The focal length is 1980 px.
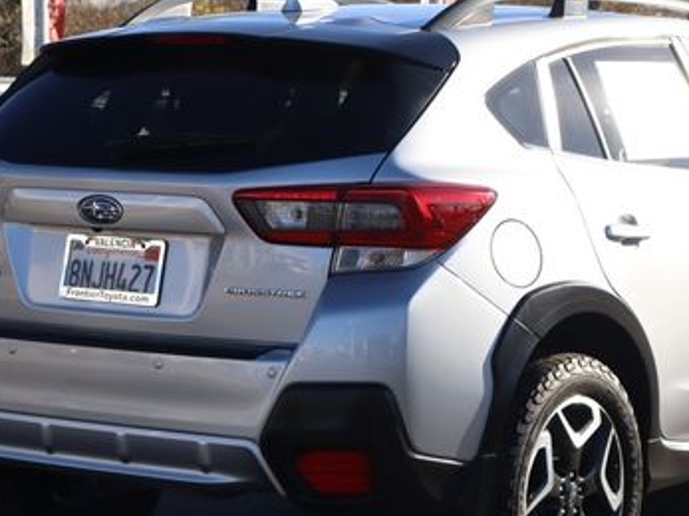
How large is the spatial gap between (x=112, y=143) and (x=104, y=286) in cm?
42

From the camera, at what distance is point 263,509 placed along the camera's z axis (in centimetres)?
713

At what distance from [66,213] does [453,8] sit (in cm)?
126

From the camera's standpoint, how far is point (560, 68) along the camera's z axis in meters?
5.79

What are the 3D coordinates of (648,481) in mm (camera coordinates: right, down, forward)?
(896, 659, 5793)

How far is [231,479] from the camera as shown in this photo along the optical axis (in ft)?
16.5

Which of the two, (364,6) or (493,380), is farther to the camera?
(364,6)

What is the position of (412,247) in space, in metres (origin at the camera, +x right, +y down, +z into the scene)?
(0.17, -0.03, 5.01)

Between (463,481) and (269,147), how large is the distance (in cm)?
100

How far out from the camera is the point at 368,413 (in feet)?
16.2

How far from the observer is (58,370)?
17.3 feet

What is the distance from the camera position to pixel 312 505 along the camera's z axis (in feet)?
16.4

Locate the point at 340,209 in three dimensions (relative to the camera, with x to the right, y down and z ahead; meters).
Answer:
(-0.01, -0.12, 5.01)

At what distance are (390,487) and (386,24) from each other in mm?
1430

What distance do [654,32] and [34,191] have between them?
2.06 metres

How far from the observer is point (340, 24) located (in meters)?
5.60

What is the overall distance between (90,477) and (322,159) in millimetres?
1063

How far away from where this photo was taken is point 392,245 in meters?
5.00

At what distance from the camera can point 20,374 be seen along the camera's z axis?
211 inches

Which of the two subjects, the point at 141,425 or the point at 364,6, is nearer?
the point at 141,425
